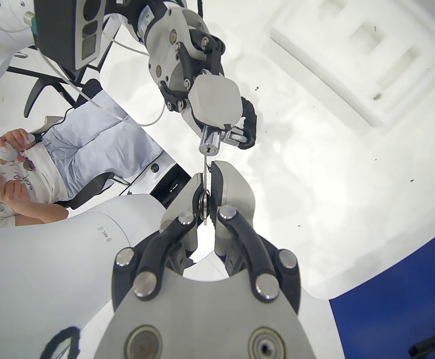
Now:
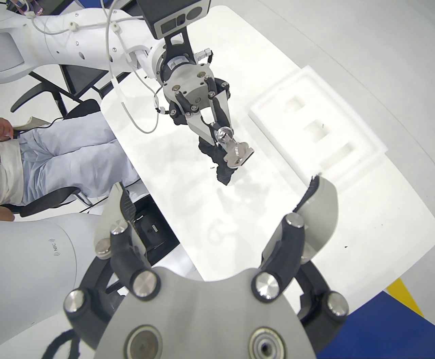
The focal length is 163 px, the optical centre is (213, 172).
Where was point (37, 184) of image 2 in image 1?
[75, 177]
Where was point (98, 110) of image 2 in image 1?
[101, 88]
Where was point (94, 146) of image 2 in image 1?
[111, 127]
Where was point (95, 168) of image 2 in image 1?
[119, 150]
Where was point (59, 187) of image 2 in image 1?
[94, 175]
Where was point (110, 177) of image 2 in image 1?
[136, 155]
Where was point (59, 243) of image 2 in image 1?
[107, 229]
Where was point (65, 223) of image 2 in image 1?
[107, 209]
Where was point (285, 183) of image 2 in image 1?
[331, 117]
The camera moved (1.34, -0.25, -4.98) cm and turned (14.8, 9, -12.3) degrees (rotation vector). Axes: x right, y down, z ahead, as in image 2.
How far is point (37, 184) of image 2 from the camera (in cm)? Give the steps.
Match in image 1: (75, 177)
Lens distortion: too large to triangulate
Depth ≈ 60.1 cm
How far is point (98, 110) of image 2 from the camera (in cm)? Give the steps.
Match in image 1: (101, 88)
Lens distortion: small
Without the rotation = (101, 88) rotated by (-14.8, -9, 12.3) degrees = (92, 106)
Shift in x = 92 − 98 = -6 px, too small to triangulate
Depth ≈ 77.1 cm
